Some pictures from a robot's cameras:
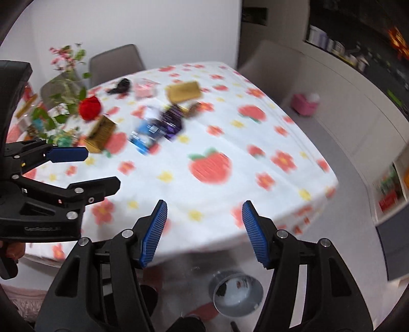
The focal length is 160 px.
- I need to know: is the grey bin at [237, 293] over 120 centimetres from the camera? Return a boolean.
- false
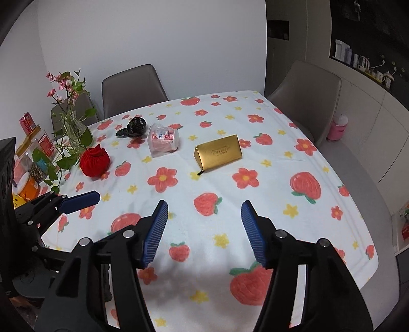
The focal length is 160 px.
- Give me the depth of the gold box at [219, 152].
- 33 centimetres
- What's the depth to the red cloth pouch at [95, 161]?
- 33 centimetres
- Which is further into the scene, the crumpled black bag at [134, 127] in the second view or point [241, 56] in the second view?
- point [241, 56] in the second view
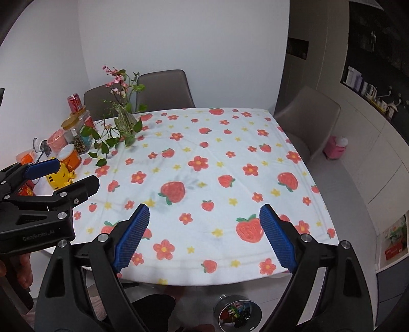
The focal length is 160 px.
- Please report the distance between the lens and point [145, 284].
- 79 centimetres
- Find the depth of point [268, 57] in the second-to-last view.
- 237 centimetres
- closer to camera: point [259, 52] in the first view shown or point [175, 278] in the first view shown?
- point [175, 278] in the first view shown
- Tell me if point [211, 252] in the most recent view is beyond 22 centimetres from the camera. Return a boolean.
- true
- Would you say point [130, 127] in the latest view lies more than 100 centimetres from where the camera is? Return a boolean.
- false
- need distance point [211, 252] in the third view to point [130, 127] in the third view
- 58 centimetres
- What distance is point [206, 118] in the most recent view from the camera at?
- 74 centimetres
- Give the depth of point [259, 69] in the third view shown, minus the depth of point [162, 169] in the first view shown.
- 80 centimetres
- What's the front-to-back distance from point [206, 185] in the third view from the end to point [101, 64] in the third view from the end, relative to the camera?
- 51 centimetres
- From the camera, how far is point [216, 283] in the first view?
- 56 centimetres
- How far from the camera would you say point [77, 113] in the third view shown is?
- 53 centimetres
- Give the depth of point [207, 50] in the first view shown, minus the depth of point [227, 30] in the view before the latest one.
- 29 centimetres
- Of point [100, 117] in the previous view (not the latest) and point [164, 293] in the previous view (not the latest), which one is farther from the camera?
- point [100, 117] in the previous view (not the latest)
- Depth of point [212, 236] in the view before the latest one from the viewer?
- 24 centimetres
